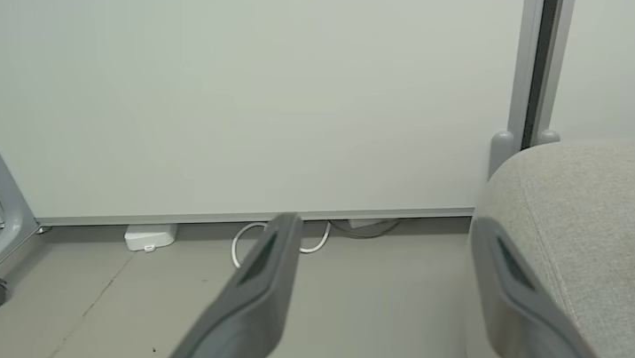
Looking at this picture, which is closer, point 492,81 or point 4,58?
point 492,81

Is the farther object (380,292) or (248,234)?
(248,234)

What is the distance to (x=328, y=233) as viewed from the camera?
0.917 m

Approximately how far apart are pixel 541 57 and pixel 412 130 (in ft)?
0.791

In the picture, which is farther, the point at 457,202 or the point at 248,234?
the point at 248,234

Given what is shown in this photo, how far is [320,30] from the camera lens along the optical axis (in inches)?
27.11

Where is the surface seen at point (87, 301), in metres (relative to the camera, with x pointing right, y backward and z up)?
(-0.415, -0.838, -0.224)

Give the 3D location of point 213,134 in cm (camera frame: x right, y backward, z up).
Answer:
(-18.1, -80.9, 7.7)

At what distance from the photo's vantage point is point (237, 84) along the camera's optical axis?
75.5 centimetres

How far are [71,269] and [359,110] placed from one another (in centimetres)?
66.0

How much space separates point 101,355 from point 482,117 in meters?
0.733

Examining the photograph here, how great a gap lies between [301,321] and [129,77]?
49.4 cm

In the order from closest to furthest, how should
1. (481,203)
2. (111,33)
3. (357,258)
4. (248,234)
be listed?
(481,203)
(111,33)
(357,258)
(248,234)

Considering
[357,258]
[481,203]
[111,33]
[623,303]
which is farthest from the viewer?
[357,258]

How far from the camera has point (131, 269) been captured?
2.963ft

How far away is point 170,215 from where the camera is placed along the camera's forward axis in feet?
3.005

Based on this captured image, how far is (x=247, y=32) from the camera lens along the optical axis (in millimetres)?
708

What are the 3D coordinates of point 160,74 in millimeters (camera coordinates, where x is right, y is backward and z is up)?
(-255, -766, 170)

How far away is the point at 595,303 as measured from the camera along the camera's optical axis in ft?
0.833

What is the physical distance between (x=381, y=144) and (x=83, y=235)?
69.9 centimetres

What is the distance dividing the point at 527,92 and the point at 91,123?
0.757 meters

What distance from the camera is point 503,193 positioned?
1.422 feet

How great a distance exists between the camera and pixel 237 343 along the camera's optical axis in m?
0.074
